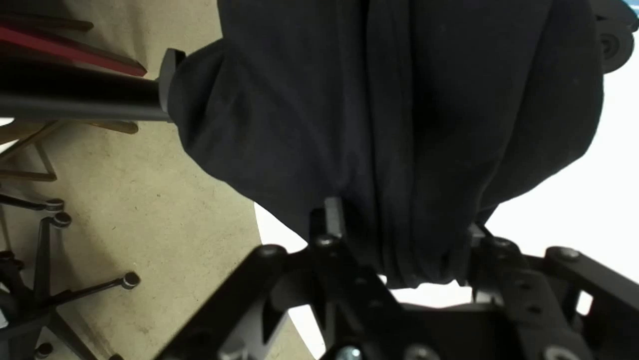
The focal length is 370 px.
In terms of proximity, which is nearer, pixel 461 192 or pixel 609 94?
pixel 461 192

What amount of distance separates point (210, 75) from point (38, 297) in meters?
1.608

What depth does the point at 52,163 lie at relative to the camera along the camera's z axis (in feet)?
4.964

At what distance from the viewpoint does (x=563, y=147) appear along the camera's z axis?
15.1 cm

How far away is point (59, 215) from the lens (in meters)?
1.483

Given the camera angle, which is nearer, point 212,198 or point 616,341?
point 616,341

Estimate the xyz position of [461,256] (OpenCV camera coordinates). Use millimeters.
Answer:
(54, 29, 140)

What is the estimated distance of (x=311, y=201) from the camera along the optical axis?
0.556 feet

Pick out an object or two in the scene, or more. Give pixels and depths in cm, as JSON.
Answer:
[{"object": "cloth", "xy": [399, 125], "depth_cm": 12.9}, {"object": "pole", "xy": [85, 95], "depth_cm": 19.2}]

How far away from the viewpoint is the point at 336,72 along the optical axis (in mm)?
150

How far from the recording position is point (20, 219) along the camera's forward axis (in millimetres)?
1602

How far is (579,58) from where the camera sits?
14.0cm

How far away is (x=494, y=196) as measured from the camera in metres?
0.153

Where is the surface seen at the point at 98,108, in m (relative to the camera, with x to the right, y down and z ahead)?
(-0.121, -0.039, 0.200)

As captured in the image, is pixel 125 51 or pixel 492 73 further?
pixel 125 51

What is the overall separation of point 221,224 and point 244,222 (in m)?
0.096

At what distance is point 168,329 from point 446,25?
5.332 feet

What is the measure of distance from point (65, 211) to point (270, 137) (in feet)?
5.588
